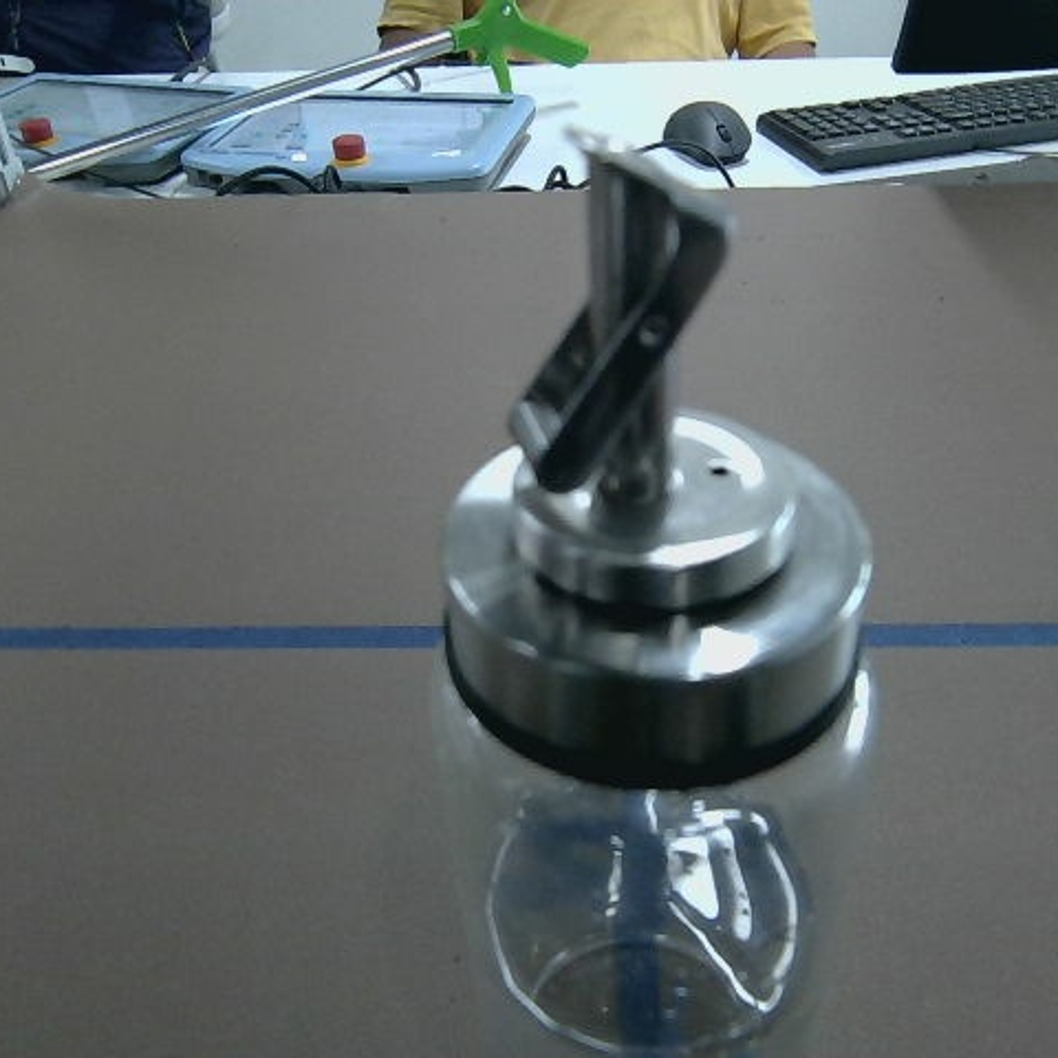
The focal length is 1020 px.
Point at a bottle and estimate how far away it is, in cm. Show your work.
Pixel: (649, 728)
Edges: (446, 603), (862, 603)
Size in the image = 862 − 446 = 416 px
Real size ≈ 4.7 cm
Distance from the camera = focal length × real size ÷ size in the image = 1020 × 4.7 ÷ 416 = 11.5 cm
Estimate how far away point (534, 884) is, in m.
0.14
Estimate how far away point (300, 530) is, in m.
0.39
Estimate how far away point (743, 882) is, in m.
0.14
